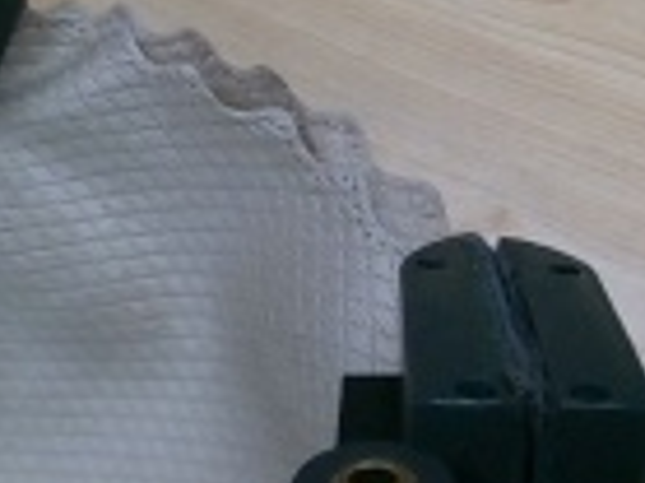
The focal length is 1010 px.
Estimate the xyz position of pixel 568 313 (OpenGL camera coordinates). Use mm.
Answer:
(22, -7, -90)

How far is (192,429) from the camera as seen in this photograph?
15.6 centimetres

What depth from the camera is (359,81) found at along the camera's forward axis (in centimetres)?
21.6

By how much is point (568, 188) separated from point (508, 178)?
1.2 cm

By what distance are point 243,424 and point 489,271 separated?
0.060m

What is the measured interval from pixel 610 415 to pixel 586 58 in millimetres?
149

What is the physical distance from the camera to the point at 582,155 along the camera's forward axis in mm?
196

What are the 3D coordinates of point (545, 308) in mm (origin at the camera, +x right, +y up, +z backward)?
(21, -6, -91)

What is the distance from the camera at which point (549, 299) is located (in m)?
0.093

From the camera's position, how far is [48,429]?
0.167 meters

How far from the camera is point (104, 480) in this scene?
16.3 cm

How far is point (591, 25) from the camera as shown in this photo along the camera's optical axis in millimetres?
215

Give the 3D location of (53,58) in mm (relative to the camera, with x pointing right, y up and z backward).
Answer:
(-34, 24, -135)

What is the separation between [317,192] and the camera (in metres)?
0.123

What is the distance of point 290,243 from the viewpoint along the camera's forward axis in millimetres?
127

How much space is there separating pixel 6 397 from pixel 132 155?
0.189 feet
